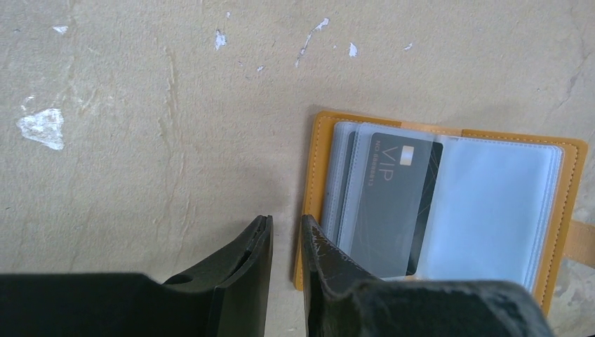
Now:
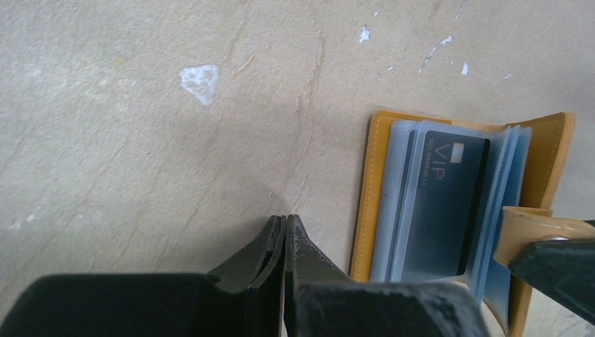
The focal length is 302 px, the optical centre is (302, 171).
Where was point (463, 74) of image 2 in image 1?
[351, 55]
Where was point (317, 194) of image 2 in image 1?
[206, 212]
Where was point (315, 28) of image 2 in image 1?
[159, 46]
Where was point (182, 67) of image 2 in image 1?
[17, 118]
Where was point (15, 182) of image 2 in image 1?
out of view
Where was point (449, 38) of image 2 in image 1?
[325, 21]
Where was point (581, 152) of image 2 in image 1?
[516, 110]
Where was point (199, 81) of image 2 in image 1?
[42, 127]
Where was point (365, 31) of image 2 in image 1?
[219, 36]
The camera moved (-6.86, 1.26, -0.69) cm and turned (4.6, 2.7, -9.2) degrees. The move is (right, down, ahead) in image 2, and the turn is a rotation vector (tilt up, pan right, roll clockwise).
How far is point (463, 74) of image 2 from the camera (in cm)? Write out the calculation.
Same point in image 1: (351, 55)
Lens distortion: small
With the camera's turn undone = (351, 55) rotated by (-4.6, -2.7, 9.2) degrees = (351, 91)
Parallax in x = 351 - 463 = -112 px
Pixels from centre = 351 - 302 = 49 px
Depth = (focal length * move right - pixels from centre * move ahead) / parallax = (302 * (-6.86) - 49 * (-0.69)) / (-112) = (-2071.72 - (-33.81)) / (-112) = -2037.91 / (-112) = 18.2 cm
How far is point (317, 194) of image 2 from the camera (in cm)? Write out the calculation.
Same point in image 1: (206, 212)
Lens distortion: small
With the camera's turn undone = (206, 212) rotated by (-4.6, -2.7, 9.2) degrees = (181, 220)
Parallax in x = 181 - 317 = -136 px
Pixels from centre = 181 - 302 = -121 px
Depth = (focal length * move right - pixels from centre * move ahead) / parallax = (302 * (-6.86) - (-121) * (-0.69)) / (-136) = (-2071.72 - 83.49) / (-136) = -2155.21 / (-136) = 15.8 cm
